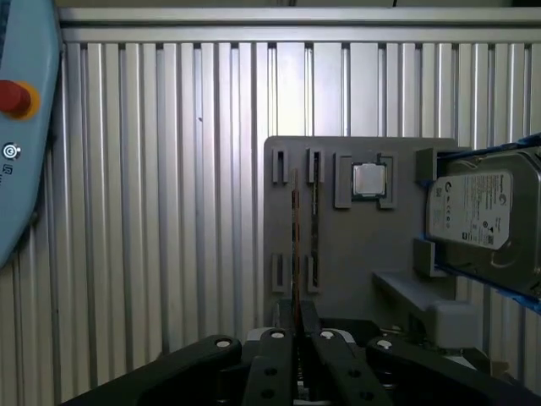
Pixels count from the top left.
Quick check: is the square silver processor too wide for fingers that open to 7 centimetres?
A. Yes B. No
B. No
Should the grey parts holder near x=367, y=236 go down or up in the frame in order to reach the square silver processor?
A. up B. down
A. up
